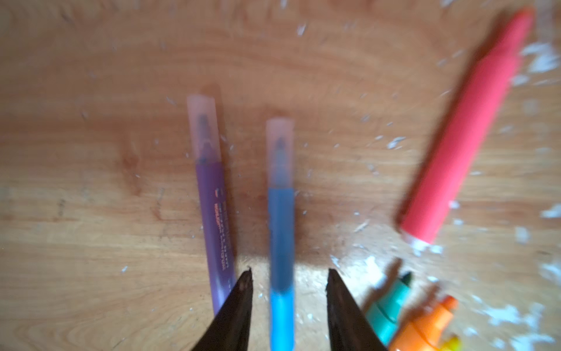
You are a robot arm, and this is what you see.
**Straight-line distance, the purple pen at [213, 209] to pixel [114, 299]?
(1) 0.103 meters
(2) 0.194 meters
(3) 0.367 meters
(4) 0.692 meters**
(1)

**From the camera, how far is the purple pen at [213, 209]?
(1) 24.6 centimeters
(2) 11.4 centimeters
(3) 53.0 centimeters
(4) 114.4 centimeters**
(2)

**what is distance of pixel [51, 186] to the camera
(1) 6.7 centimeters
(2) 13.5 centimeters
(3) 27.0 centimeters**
(2)

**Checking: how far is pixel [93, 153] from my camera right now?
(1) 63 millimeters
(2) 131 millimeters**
(2)

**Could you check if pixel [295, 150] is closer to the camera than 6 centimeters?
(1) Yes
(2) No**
(2)

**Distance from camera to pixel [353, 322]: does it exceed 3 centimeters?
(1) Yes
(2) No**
(1)

